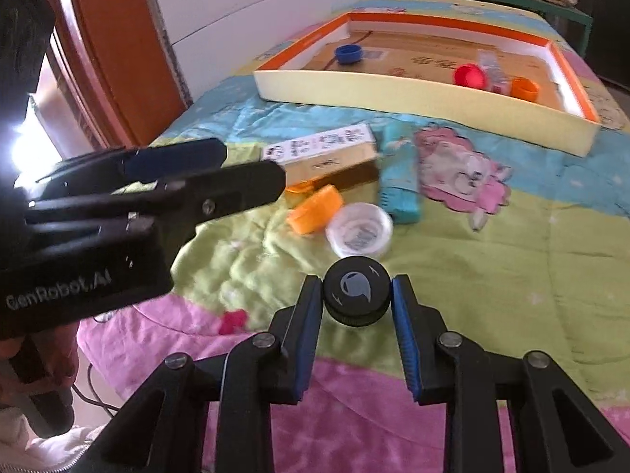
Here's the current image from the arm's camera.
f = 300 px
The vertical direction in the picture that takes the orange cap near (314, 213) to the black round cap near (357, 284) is down.
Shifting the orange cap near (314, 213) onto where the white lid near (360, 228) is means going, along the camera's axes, 2.3 cm to the right, 0.8 cm down and 0.2 cm back.
